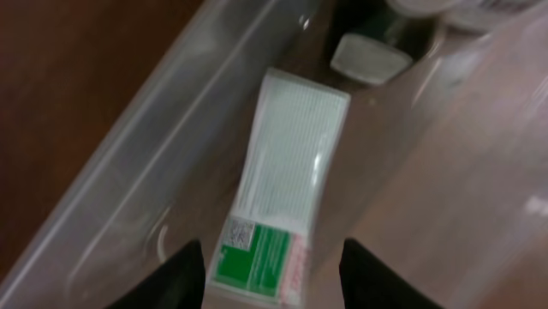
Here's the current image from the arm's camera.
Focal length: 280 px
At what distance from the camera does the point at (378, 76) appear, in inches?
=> 6.0 inches.
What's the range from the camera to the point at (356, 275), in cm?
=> 7.7 centimeters.
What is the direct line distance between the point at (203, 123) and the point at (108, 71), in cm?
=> 8.8 centimeters.
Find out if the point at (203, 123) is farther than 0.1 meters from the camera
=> Yes.
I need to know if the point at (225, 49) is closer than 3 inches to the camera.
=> No.
